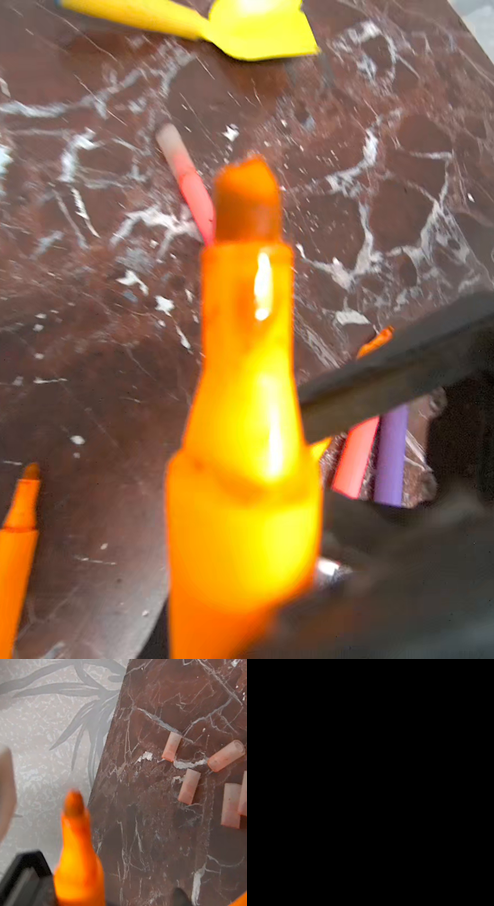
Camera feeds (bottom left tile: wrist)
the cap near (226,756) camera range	10.9 inches.
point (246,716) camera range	11.0 inches.
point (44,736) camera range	25.9 inches.
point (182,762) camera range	14.1 inches.
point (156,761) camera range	16.5 inches.
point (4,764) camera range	3.5 inches.
